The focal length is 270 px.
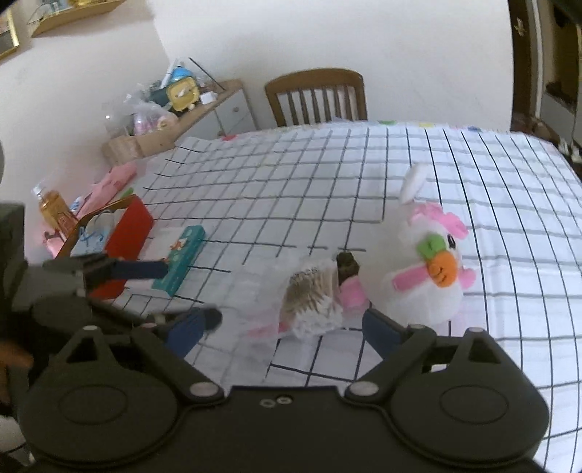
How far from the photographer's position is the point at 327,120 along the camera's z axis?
1.086 meters

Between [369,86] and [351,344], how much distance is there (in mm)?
1157

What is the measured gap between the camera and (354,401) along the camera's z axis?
5.3cm

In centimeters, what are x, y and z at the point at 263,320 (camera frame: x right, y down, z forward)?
(-2.2, 6.9, 25.4)

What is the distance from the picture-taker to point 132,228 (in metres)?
0.401

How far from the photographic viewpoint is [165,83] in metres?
0.961

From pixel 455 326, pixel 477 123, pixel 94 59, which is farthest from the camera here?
pixel 477 123

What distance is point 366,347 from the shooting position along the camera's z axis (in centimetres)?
21.6

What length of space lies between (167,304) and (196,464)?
1.017 feet

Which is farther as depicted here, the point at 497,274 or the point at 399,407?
the point at 497,274

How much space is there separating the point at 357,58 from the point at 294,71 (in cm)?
29.1

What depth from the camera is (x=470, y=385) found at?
0.050 m

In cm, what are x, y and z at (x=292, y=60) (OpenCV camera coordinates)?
(2.6, -83.5, 99.6)

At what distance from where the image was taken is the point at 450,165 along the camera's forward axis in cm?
35.2

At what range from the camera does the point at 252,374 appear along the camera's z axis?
0.225 meters

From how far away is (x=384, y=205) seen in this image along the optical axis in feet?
1.095

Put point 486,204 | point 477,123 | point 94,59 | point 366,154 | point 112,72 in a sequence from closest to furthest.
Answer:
point 486,204 < point 366,154 < point 94,59 < point 112,72 < point 477,123

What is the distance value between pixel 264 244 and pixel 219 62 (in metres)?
1.183

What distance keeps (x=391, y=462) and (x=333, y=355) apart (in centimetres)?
19.5

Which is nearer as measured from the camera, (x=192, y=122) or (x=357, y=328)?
(x=357, y=328)

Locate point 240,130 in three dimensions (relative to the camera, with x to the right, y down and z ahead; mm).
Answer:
(-207, -533, 1133)

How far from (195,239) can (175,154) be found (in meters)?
0.369
